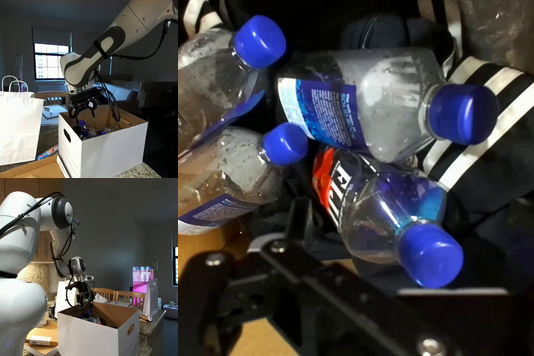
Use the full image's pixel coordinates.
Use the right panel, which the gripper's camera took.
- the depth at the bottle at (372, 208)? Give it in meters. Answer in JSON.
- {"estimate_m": 0.225}
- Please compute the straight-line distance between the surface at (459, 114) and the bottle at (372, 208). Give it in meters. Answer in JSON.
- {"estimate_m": 0.079}
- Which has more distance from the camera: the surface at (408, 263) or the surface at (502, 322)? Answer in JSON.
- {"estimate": "surface at (408, 263)"}
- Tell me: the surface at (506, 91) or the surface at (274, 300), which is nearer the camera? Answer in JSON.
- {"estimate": "surface at (274, 300)"}
